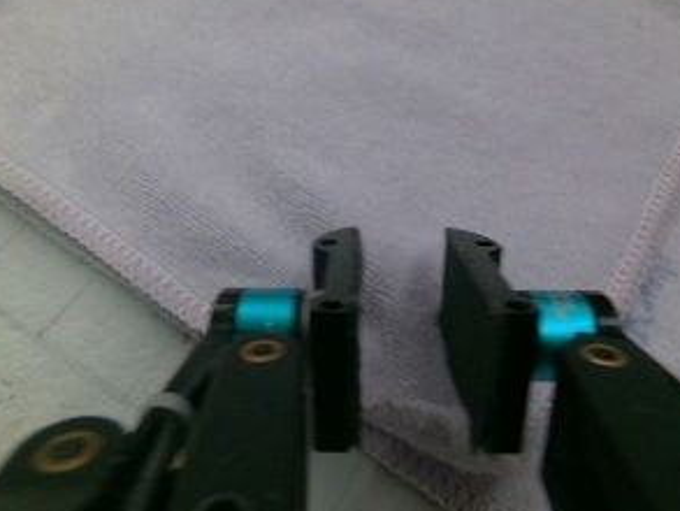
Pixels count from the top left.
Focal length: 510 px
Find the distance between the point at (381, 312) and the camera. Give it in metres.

about 0.098 m

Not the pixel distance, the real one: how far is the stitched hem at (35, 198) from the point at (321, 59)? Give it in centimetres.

about 8.1 cm

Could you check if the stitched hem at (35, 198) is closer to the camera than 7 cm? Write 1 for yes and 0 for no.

0

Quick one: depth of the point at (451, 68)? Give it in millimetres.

about 145 mm

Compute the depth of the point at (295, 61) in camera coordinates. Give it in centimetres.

about 13.9 cm

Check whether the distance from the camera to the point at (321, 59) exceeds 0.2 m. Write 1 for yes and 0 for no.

0

